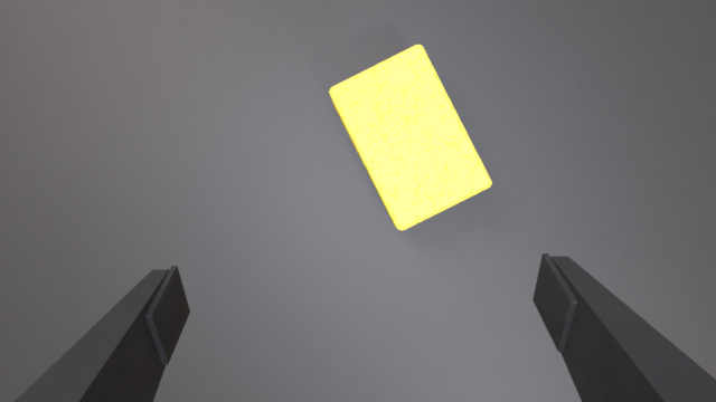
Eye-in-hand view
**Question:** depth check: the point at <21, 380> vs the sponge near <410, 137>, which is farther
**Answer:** The point at <21, 380>

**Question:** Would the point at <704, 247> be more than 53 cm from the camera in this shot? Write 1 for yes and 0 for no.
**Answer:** 0

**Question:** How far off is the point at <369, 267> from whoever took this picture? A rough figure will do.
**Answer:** Approximately 28 cm

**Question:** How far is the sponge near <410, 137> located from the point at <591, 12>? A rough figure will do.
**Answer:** Approximately 14 cm

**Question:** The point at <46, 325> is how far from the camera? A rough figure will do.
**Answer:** Approximately 29 cm

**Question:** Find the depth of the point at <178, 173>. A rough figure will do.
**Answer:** Approximately 29 cm

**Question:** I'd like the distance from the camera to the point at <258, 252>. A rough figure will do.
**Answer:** Approximately 28 cm

